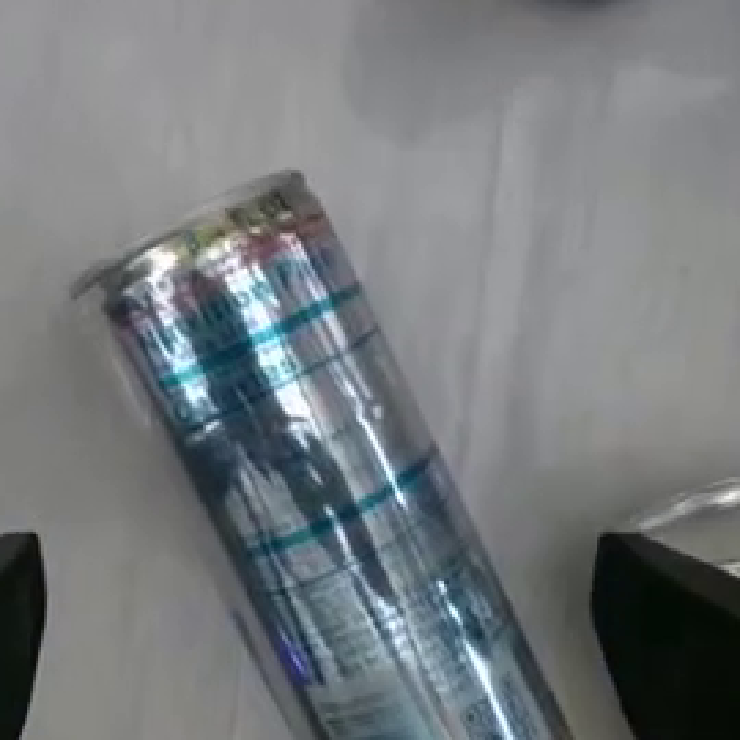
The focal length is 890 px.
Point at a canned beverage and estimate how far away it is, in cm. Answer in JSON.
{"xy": [376, 620], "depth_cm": 16.5}
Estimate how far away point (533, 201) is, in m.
0.209
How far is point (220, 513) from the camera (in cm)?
16.9
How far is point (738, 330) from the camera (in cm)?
21.6
